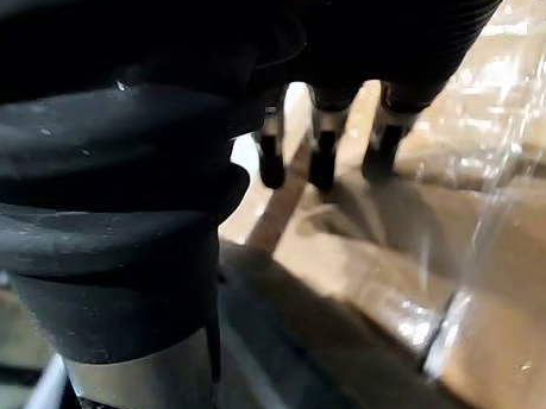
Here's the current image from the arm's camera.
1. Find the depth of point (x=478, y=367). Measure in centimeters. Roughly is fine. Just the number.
12
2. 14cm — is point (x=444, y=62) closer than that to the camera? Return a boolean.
true
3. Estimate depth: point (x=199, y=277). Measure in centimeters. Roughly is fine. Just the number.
7
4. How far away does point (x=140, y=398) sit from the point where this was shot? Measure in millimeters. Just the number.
72
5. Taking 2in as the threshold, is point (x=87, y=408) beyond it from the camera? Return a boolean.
true
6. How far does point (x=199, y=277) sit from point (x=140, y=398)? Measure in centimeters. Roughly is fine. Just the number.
3
